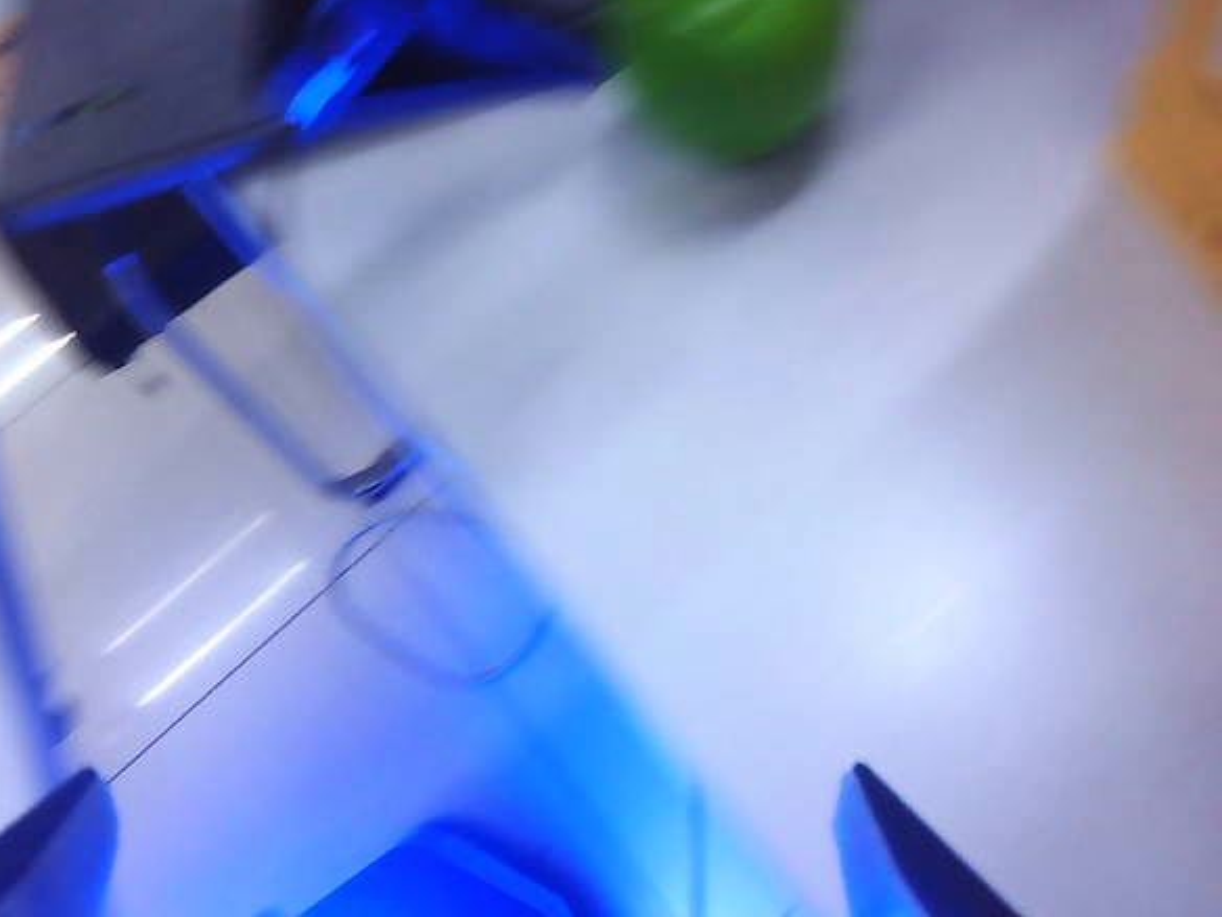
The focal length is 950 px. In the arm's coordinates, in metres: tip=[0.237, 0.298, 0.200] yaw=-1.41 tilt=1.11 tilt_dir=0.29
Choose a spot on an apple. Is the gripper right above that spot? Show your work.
Apple: at (733, 30)
Where the gripper would land: (711, 913)
Offset right in the image ≈ 0.030 m
Offset up in the image ≈ 0.230 m
Image right, in the arm's axes = (cos(yaw), sin(yaw)) = (cos(-1.41), sin(-1.41)) = (0.160, -0.987)
Image up, in the arm's axes = (-sin(yaw), cos(yaw)) = (0.987, 0.160)
Move = offset right × image right + offset up × image up = 0.030 × (0.160, -0.987) + 0.230 × (0.987, 0.160) = (0.232, 0.007) m
Goal = tip + move = (0.237, 0.298) + (0.232, 0.007) = (0.469, 0.305) m
Length of the move = √(0.232² + 0.007²) = 0.232 m
Lined up (within 0.02 m)? 0.232 ≥ 0.02, so no
